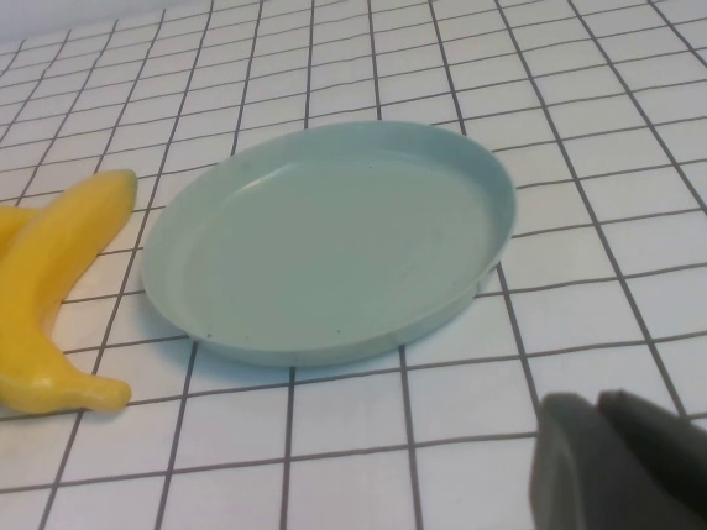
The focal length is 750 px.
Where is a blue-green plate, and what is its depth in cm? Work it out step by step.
Location: (331, 243)
Edges: (146, 291), (515, 199)
Size in the image = √((515 − 146)² + (291 − 199)²) = 380 px
Physical size ≈ 19.4 cm
Distance from the camera = focal length × physical size / size in the image = 750 × 19.4 / 380 = 38.3 cm
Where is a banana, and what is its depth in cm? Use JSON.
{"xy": [21, 289], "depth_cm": 37.6}
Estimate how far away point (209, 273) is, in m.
0.409
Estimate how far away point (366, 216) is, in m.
0.419
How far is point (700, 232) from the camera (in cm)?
35.8
